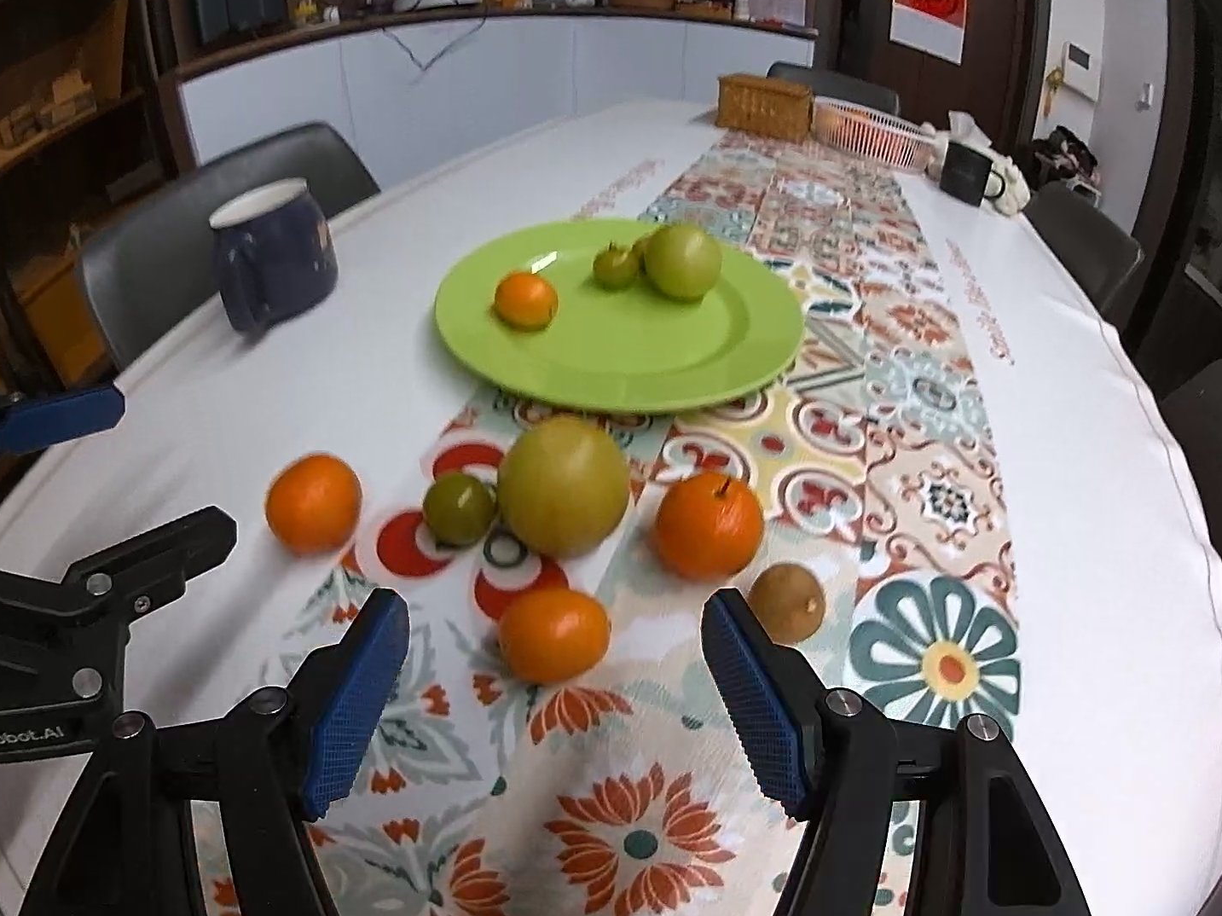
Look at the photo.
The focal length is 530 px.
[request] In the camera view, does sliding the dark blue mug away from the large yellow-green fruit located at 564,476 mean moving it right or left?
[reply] Left.
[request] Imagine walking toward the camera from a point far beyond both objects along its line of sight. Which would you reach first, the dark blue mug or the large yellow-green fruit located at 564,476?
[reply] The dark blue mug.
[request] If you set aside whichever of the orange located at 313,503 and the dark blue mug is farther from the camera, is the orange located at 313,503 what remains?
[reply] Yes.
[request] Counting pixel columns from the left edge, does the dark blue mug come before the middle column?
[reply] Yes.
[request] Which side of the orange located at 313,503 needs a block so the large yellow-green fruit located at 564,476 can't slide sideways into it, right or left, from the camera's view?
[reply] Right.
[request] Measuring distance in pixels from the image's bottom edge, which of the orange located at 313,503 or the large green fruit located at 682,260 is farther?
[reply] The large green fruit.
